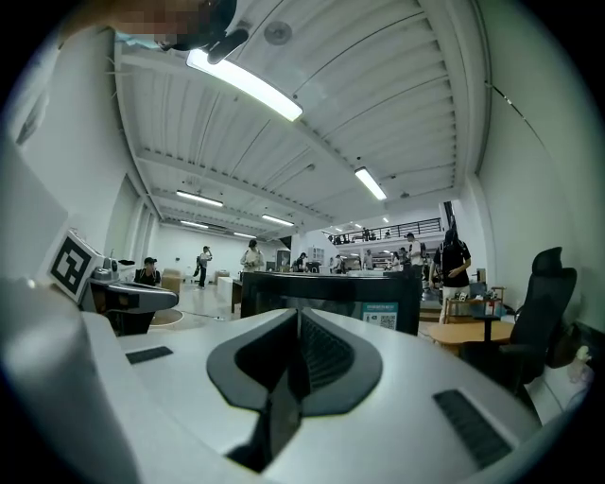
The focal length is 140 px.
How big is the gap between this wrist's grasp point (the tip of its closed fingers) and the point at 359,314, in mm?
202

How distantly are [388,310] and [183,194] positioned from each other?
405.1cm

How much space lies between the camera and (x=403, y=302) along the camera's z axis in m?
0.22

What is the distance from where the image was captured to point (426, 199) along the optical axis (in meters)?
2.79

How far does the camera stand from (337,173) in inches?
103.28

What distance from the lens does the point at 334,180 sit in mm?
2841

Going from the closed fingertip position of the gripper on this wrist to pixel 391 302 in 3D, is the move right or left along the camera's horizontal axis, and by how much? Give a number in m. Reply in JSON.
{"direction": "right", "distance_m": 0.174}

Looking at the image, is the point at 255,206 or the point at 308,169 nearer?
the point at 308,169

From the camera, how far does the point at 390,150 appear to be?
6.139 feet

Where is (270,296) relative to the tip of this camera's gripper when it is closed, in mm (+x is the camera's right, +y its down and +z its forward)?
(-67, 77, 197)

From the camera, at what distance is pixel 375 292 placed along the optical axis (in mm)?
243

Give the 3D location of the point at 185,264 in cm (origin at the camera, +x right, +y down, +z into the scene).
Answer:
(-457.0, 98.1, 455.0)

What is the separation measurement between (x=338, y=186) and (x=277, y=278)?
10.357ft

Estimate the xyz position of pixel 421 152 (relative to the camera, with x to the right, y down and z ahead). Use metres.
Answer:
(1.951, -1.435, 1.742)

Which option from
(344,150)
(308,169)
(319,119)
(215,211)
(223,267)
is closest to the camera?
(319,119)

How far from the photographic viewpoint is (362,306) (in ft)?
0.81

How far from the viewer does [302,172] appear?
264.2cm

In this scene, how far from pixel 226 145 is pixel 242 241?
13.570ft

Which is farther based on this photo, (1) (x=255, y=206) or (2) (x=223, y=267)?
(2) (x=223, y=267)

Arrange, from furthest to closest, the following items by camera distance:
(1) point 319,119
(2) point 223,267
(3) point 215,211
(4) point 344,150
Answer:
(2) point 223,267
(3) point 215,211
(4) point 344,150
(1) point 319,119

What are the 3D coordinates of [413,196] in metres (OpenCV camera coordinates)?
(2.808, -1.095, 3.025)

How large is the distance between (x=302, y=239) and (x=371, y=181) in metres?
2.98

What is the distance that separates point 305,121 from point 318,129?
0.22 metres

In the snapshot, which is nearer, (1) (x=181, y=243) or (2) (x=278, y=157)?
(2) (x=278, y=157)

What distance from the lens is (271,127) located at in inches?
65.09

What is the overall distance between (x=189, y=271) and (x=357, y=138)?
657.6 centimetres

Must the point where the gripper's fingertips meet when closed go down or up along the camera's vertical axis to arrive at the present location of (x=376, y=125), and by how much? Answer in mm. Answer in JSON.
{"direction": "up", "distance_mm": 1587}
